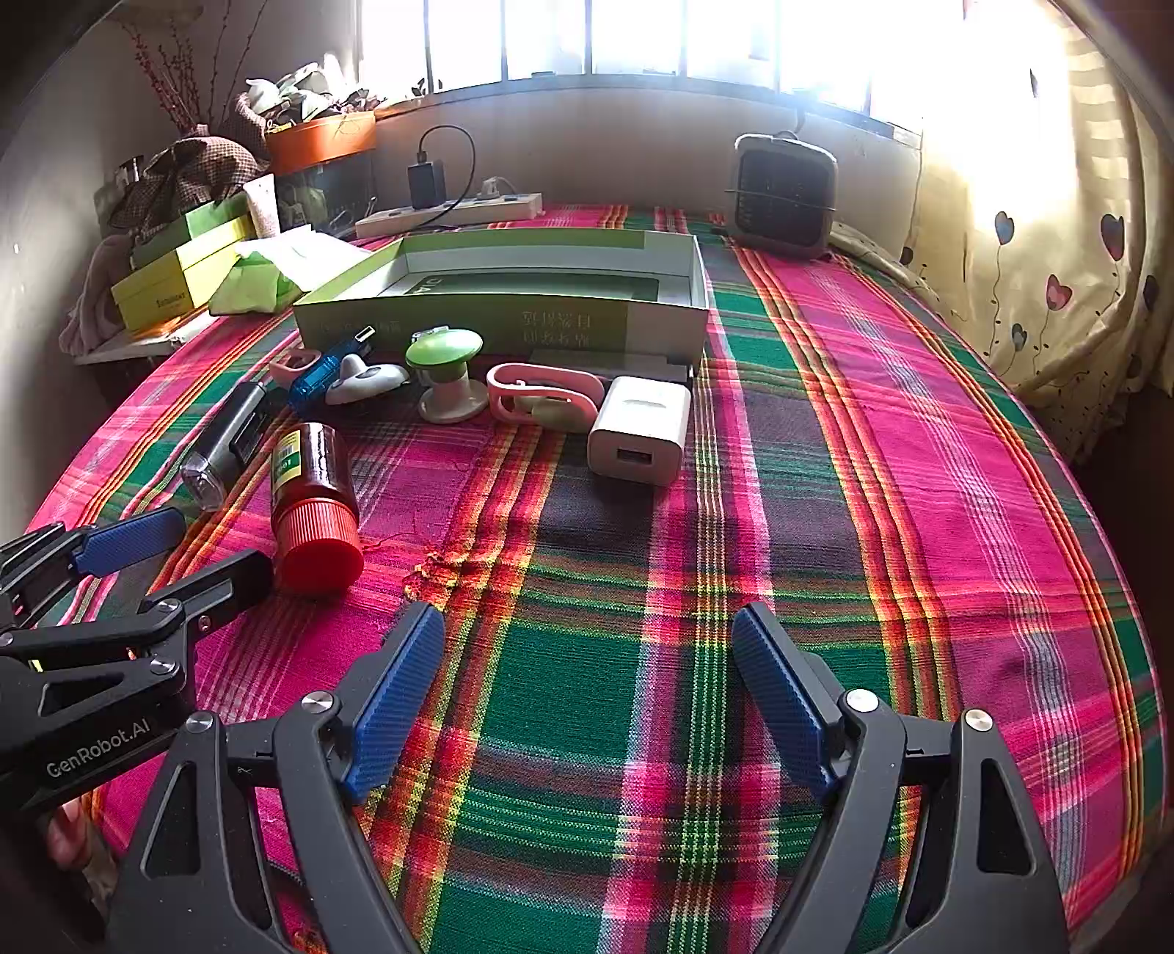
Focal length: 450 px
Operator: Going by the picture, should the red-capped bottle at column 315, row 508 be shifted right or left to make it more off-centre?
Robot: left
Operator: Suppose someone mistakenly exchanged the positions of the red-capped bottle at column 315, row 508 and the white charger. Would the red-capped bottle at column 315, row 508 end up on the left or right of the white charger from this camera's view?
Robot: right
